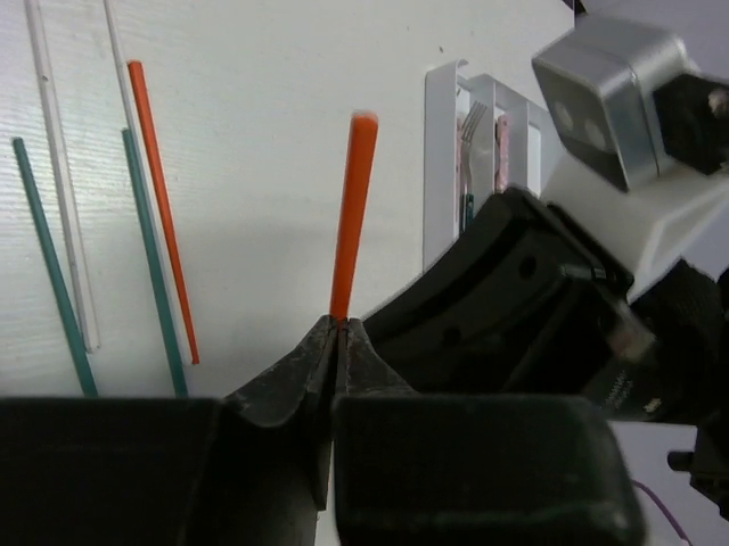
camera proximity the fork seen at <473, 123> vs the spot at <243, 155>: the spot at <243, 155>
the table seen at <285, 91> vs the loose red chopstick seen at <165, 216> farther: the table
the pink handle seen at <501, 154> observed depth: 534 millimetres
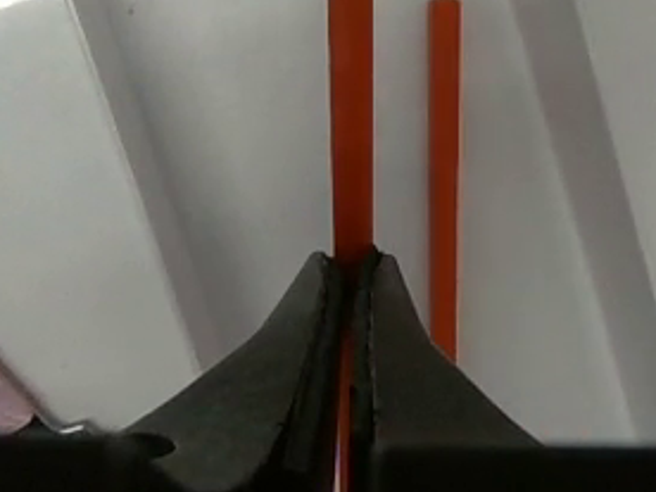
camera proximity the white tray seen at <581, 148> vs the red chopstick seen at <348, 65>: the red chopstick
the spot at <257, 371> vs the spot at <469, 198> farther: the spot at <469, 198>
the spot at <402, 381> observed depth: 93 millimetres
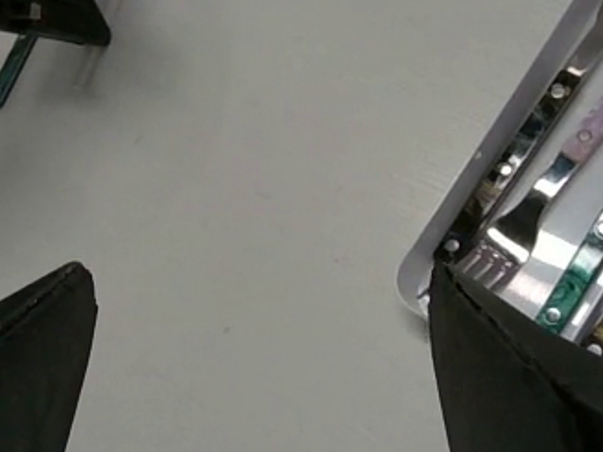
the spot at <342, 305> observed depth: 379 millimetres
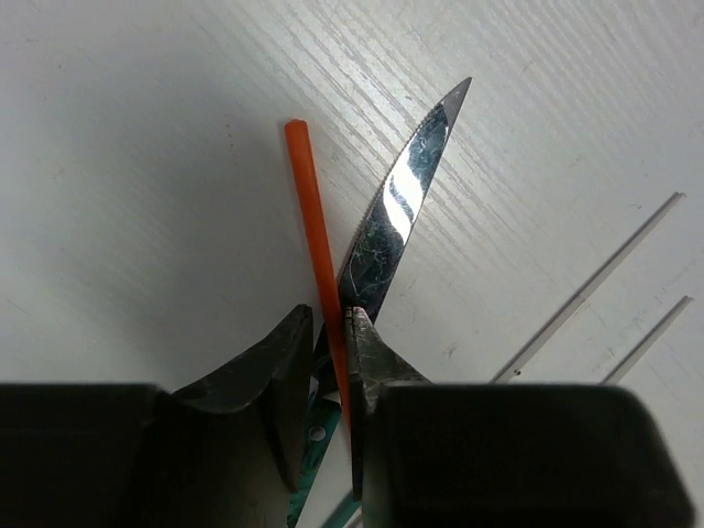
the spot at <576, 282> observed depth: 158 millimetres
